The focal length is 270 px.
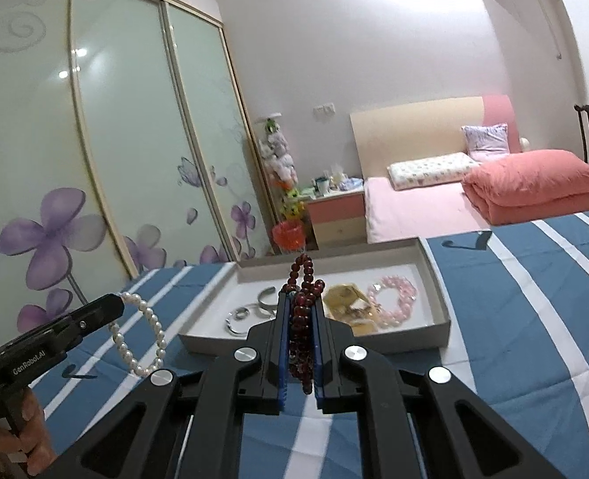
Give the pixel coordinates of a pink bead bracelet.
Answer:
[393,299]

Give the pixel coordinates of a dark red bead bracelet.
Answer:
[302, 325]

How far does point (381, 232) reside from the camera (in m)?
1.248

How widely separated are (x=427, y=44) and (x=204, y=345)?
2.455 m

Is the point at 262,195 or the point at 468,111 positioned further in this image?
the point at 262,195

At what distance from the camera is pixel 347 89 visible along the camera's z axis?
1.947 m

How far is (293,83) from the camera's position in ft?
6.641

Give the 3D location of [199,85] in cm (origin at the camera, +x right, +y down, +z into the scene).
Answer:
(-67.1, -107.5, 161.0)

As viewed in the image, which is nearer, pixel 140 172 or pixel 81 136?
pixel 81 136

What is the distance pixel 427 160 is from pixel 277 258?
1.835 metres

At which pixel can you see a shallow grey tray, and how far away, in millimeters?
(437, 299), 279 millimeters

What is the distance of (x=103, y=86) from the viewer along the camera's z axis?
0.866 meters

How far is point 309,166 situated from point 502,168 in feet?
5.249

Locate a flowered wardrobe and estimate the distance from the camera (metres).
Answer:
(79,166), 0.768 metres

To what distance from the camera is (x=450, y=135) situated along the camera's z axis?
1.799 metres

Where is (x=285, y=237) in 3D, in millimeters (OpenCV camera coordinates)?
(-73, -12, 2092)

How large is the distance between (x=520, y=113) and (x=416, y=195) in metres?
1.473

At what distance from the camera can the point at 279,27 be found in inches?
72.26

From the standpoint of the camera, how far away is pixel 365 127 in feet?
6.525

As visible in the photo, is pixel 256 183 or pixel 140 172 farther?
pixel 256 183

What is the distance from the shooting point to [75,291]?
71.2 centimetres

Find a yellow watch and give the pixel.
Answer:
(346, 301)
